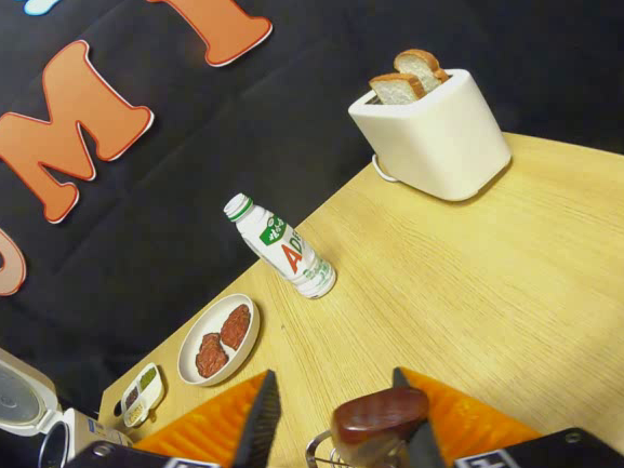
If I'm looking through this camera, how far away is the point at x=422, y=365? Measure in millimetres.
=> about 291 millimetres
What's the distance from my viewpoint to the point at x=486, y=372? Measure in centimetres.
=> about 24.1 centimetres
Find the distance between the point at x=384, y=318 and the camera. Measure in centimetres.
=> about 37.3 centimetres
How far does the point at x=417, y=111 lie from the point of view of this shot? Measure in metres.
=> about 0.345 metres
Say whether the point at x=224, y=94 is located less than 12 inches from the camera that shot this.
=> no
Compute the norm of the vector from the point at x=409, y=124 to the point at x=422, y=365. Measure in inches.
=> about 11.4 inches
